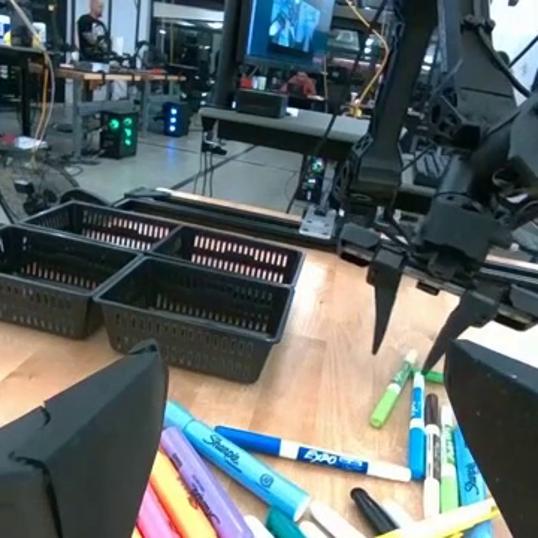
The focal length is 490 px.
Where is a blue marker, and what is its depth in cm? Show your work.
Pixel: (269, 446)
Edge pixels: (220, 434), (410, 476)
Apparent size = sqrt((410 - 220)^2 + (476 - 434)^2) = 195 px
Real size: about 13.2 cm
Depth = focal length * real size / apparent size = 490 * 13.2 / 195 = 33.2 cm
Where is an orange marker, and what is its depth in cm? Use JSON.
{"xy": [186, 514], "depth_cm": 25.4}
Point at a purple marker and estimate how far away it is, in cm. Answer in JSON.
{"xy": [202, 484], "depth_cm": 27.3}
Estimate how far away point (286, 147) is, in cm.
109.6
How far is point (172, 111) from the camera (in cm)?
466.2
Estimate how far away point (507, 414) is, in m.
0.083
